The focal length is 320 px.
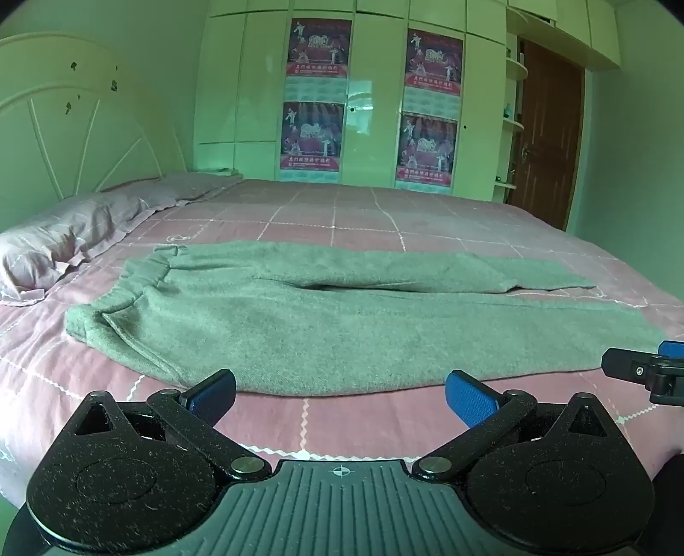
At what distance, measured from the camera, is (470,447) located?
0.068 m

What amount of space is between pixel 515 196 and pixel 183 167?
2.596m

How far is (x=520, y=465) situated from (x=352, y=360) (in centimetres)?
24.3

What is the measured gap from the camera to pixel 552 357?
31.1 centimetres

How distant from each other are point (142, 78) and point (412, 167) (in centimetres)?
168.7

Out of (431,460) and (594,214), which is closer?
(431,460)

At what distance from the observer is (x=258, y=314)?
1.169 feet

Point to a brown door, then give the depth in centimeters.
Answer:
(547, 141), 222.0 centimeters

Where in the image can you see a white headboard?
(73, 124)

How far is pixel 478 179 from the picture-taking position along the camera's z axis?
200.3 centimetres

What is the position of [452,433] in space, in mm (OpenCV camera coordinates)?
(86, 105, 227)

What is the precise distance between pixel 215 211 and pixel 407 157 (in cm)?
152.9

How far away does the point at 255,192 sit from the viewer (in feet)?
3.837

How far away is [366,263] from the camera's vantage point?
1.835ft

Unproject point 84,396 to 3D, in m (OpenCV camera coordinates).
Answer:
(-0.226, 0.085, 0.206)

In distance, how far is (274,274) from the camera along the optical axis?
427 mm

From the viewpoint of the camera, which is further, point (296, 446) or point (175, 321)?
point (175, 321)

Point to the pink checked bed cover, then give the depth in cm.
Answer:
[355, 214], 85.9 cm

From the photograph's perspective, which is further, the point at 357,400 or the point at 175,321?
the point at 175,321

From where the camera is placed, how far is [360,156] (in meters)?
1.928
